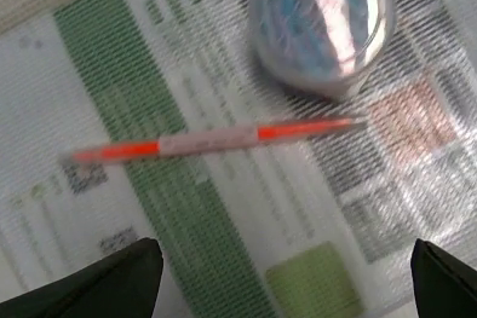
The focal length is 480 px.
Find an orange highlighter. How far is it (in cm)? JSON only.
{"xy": [239, 137], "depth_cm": 23.0}
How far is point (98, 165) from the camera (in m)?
0.24
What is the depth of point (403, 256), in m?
0.23
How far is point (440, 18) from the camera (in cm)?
23.5
